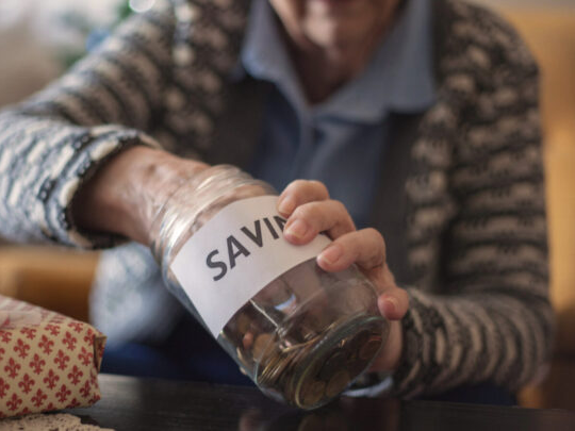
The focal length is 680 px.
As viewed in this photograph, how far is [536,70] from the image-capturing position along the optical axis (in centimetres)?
89

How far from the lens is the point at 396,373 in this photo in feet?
1.71

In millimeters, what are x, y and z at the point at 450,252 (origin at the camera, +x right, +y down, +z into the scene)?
(205, 47, 863)

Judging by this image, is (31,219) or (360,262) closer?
(360,262)

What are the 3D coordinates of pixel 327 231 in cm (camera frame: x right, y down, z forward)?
(2, 1, 41)

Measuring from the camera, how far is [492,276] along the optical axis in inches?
30.6

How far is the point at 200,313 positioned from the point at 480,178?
0.57 meters

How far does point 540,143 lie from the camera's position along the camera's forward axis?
0.86m

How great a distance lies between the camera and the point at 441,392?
1.91 ft

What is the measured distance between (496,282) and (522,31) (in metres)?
0.90

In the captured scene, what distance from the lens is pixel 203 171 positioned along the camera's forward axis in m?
0.43

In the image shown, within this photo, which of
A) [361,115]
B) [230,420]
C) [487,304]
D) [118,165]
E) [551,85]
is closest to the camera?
[230,420]

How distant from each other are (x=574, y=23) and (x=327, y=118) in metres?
0.85

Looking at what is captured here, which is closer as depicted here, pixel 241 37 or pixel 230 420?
pixel 230 420

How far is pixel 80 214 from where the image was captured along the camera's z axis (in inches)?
20.7

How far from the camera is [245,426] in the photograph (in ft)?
1.16

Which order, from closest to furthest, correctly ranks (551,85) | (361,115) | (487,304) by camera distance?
(487,304), (361,115), (551,85)

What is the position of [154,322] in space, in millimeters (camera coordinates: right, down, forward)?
(-154, 125, 781)

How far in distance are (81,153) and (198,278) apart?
209 mm

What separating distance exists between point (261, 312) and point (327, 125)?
1.77 ft

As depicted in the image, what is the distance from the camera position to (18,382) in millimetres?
333

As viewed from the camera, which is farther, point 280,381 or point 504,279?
point 504,279

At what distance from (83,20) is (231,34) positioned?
166cm
